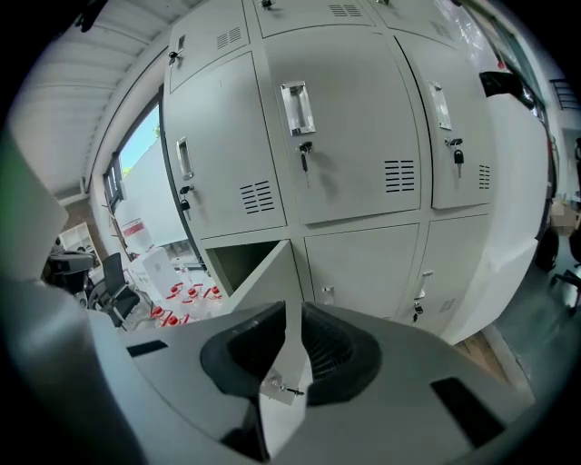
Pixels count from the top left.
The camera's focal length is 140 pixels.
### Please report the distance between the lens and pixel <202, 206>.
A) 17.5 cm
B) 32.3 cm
B

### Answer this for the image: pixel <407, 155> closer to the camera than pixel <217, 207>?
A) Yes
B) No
A

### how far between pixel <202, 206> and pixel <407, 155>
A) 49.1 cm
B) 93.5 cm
A

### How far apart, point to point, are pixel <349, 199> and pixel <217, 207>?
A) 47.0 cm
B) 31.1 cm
B

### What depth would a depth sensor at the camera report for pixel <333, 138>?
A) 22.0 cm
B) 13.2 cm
A

